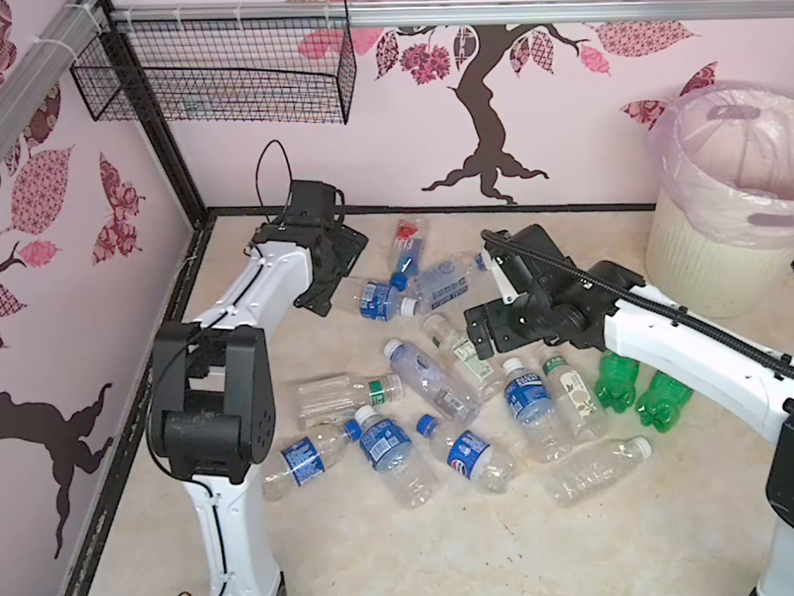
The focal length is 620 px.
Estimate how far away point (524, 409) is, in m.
0.911
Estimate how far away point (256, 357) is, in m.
0.542
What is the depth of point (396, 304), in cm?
103.0
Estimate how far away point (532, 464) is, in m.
0.892
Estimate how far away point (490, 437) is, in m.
0.932
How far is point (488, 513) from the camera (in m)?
0.862
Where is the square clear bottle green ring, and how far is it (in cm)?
(327, 399), 95.1 cm
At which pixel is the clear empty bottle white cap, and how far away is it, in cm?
(567, 480), 88.1 cm
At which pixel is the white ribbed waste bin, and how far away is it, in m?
(700, 270), 0.993 m
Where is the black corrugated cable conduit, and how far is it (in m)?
(630, 303), 0.587 m
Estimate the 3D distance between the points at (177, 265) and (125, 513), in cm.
49.6
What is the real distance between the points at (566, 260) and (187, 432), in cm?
40.6
